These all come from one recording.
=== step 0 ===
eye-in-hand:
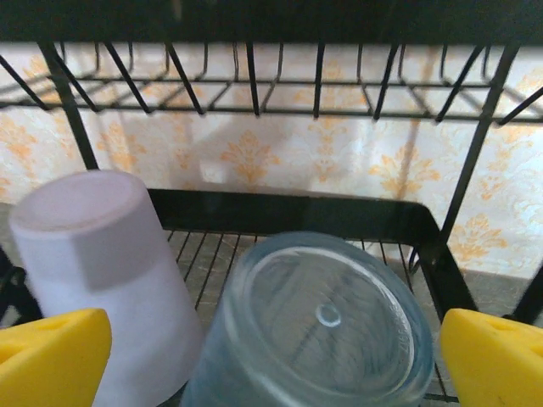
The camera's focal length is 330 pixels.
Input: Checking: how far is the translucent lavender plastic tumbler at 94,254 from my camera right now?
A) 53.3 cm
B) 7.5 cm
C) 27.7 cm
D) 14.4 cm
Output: D)
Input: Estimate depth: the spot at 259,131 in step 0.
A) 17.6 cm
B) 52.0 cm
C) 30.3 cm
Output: C)
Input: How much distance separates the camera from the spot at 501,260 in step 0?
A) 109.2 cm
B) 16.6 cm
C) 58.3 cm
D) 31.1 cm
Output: D)
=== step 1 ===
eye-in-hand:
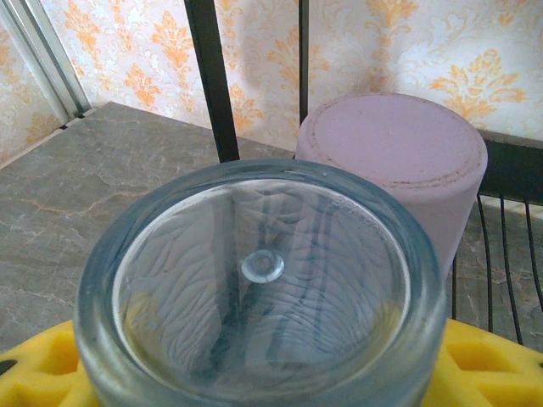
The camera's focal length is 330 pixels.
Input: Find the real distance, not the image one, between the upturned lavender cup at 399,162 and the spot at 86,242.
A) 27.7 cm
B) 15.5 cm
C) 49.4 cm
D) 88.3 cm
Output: A)
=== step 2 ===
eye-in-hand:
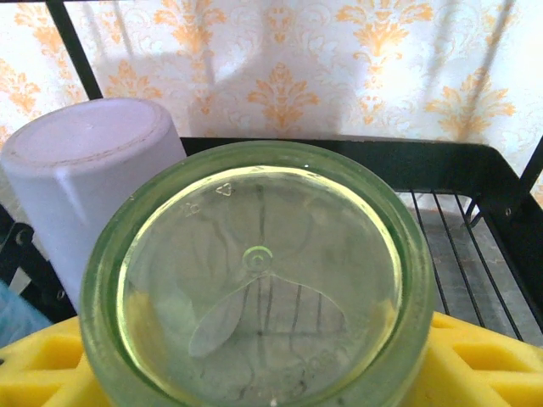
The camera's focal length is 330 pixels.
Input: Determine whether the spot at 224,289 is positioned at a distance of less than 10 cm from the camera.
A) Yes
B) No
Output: A)
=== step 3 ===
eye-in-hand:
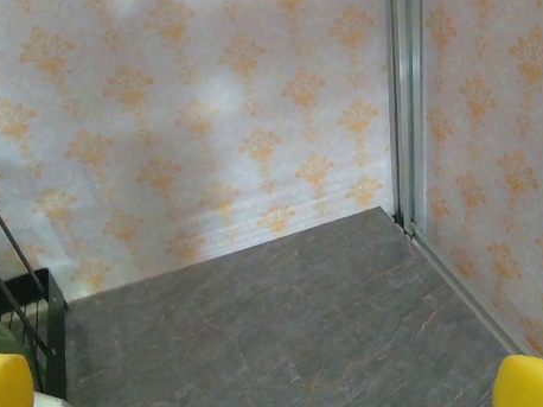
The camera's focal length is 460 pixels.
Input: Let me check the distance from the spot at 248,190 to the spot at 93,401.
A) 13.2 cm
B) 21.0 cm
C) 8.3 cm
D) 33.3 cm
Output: D)
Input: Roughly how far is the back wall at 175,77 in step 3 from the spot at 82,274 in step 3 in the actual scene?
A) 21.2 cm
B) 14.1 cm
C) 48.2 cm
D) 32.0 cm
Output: D)
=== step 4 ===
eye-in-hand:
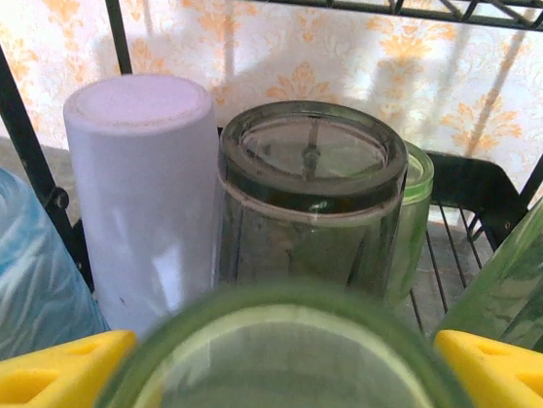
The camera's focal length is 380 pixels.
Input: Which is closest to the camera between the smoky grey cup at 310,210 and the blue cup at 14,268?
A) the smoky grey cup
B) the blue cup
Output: B)
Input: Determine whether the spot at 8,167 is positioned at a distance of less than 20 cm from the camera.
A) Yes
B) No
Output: B)
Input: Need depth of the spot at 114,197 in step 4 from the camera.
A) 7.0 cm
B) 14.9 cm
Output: B)
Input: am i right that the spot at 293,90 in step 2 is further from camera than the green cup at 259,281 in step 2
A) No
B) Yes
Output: B)
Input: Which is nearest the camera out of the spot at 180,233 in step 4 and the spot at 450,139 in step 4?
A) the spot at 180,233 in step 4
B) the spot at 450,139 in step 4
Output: A)
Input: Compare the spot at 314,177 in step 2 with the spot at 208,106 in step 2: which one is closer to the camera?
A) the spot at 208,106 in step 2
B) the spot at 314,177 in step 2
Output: B)
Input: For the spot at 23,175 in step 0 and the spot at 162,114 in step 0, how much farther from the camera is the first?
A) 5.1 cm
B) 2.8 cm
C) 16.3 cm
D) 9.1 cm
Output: D)
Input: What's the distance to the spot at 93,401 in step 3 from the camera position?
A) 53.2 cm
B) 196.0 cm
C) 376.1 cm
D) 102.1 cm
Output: A)
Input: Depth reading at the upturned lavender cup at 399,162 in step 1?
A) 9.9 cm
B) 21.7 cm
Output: A)
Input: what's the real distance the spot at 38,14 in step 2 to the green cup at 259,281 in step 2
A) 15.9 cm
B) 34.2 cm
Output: B)
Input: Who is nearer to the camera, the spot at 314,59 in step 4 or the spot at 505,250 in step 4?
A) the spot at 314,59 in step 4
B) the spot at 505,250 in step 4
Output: B)
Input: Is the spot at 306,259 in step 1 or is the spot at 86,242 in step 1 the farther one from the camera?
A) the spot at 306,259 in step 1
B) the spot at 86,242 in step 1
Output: B)
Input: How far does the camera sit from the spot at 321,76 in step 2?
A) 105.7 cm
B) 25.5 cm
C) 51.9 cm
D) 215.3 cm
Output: B)
